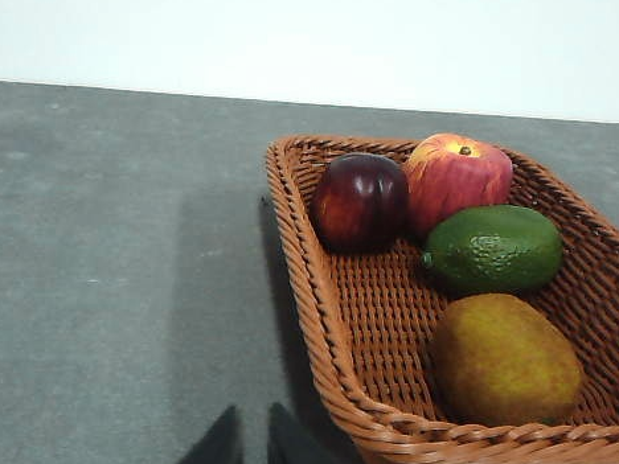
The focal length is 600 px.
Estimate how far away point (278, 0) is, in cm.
65.0
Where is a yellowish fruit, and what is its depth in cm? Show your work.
Position in the image: (505, 358)
Opposite edges: (432, 361), (577, 358)
Size in the image = √((577 − 432)² + (361 − 358)²) = 145 px
Actual size ≈ 6.3 cm
Distance = focal length × actual size ÷ size in the image = 600 × 6.3 ÷ 145 = 26.1 cm
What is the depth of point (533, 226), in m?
0.342
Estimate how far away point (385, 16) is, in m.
0.667
